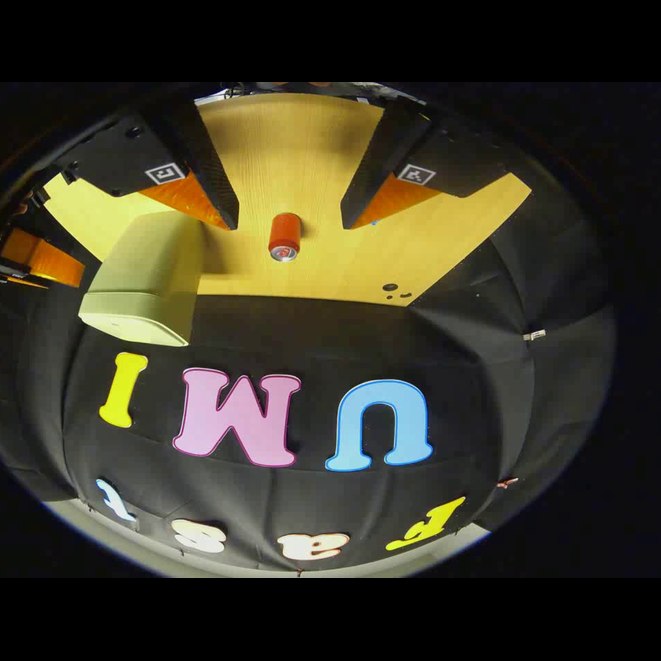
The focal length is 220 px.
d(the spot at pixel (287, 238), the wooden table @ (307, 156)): 180 millimeters
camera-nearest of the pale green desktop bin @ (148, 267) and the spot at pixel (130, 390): the pale green desktop bin @ (148, 267)
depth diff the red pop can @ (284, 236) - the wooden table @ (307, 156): 115 millimeters
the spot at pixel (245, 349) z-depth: 621 millimeters
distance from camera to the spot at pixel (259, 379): 592 millimeters
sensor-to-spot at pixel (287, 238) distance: 365 millimeters
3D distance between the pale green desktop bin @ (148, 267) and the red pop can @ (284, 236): 250 millimeters
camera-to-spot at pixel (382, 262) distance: 580 millimeters
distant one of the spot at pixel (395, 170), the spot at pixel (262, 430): the spot at pixel (262, 430)
